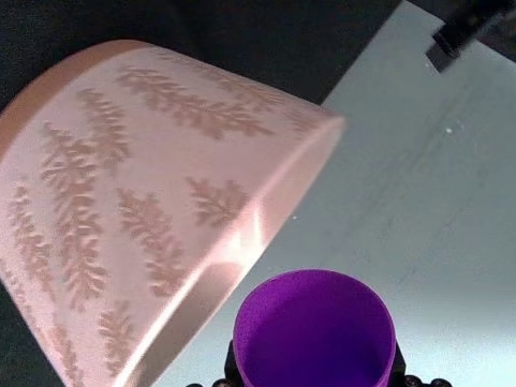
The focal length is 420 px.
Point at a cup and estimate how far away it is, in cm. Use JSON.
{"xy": [314, 353], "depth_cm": 16.5}
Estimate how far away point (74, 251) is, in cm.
10.7
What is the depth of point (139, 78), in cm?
12.6
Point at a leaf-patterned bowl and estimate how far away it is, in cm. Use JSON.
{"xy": [145, 208], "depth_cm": 10.3}
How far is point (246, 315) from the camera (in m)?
0.155
